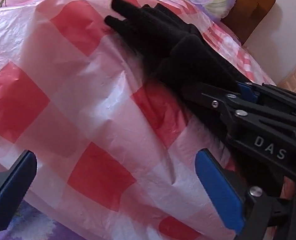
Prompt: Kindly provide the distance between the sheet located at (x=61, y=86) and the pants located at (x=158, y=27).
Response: approximately 103 mm

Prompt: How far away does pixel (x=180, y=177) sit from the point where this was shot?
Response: approximately 153 mm

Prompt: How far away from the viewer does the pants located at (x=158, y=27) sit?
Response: approximately 160 mm

